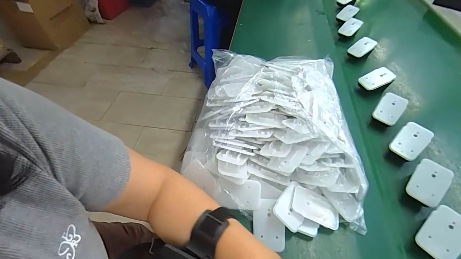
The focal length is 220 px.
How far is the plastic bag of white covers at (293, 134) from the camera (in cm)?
38.9
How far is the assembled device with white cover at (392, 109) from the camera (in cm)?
43.8
